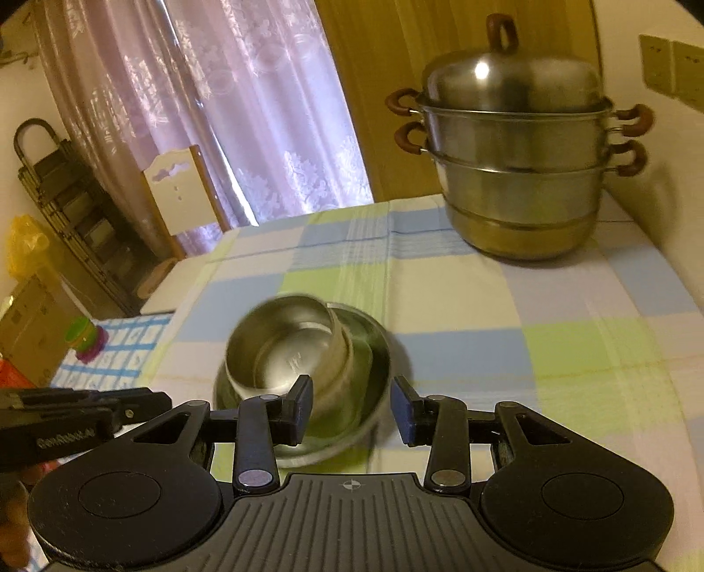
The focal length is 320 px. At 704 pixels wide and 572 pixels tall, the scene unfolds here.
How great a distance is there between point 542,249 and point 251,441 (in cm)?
43.3

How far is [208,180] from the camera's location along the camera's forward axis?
128.9 cm

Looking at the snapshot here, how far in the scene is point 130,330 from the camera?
3.625 ft

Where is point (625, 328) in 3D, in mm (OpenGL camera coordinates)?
(337, -30, -296)

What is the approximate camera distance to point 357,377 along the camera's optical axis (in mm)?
360

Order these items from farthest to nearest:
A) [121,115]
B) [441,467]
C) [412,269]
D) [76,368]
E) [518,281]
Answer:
[121,115] → [76,368] → [412,269] → [518,281] → [441,467]

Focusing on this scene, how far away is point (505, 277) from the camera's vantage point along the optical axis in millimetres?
418

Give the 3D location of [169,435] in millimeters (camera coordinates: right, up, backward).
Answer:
(-50, -36, -75)

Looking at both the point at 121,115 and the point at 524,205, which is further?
the point at 121,115

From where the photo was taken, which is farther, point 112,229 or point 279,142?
point 112,229

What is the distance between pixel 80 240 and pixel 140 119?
86.7cm

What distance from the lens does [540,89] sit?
10.11 inches

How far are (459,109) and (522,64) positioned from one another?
99 mm

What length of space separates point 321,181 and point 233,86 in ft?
2.19

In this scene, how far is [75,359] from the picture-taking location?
3.537 ft

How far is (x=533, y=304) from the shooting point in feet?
1.22

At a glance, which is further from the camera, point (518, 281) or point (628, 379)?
point (518, 281)

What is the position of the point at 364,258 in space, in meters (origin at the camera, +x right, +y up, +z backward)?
(0.024, 0.076, -0.536)

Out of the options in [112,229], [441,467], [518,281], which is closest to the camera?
[441,467]

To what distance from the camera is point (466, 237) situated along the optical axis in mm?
458

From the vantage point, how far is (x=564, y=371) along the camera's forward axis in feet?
0.97

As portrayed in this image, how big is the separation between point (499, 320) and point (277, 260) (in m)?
0.40

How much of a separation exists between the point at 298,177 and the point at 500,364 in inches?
57.50
